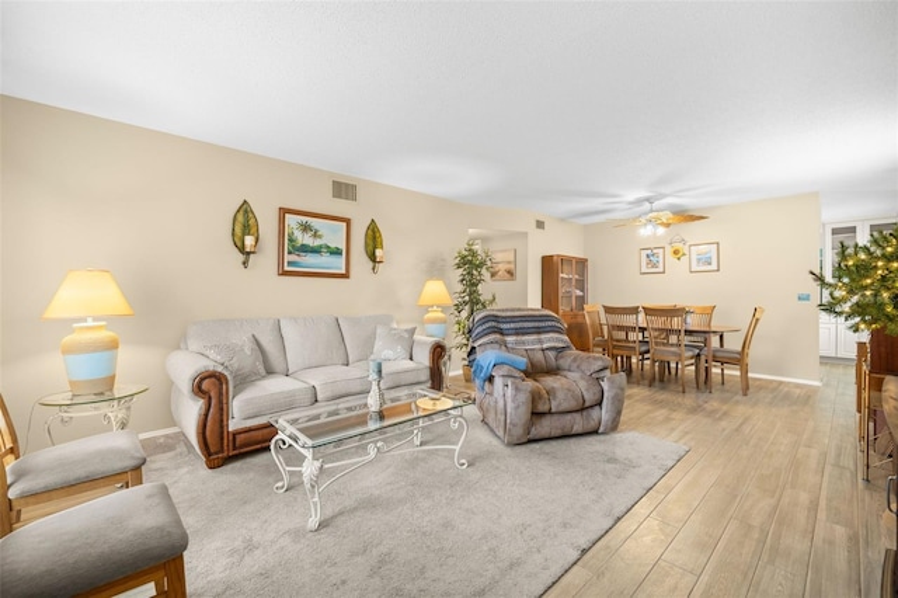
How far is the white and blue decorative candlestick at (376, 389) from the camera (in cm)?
250.4
